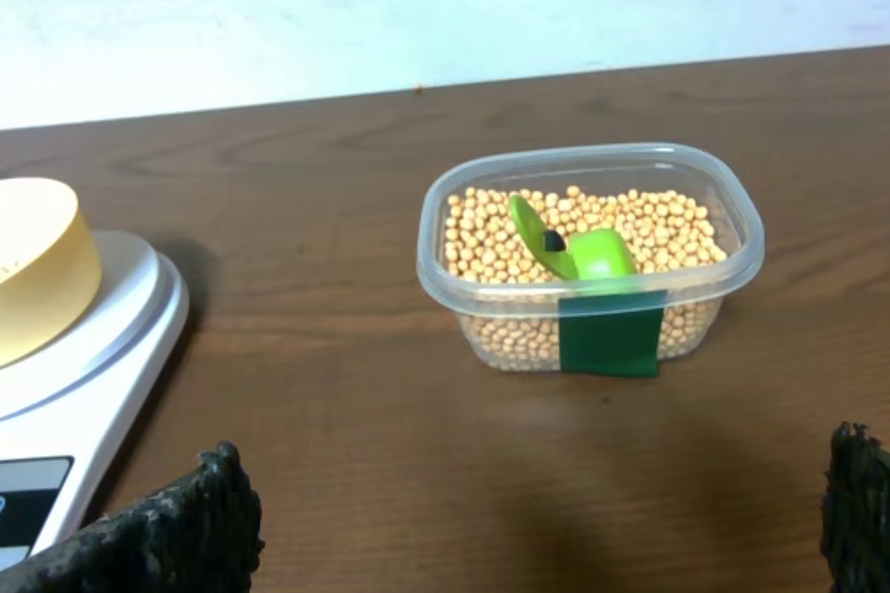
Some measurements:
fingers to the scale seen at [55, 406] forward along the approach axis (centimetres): 16
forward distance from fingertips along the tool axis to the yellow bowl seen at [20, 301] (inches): 6
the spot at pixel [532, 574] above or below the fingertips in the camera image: below
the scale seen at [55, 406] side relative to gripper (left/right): left
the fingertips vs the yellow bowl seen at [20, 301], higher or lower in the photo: lower
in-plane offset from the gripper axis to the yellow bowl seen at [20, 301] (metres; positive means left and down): (+0.23, +0.04)
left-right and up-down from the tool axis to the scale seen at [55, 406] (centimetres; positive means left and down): (+23, +9)
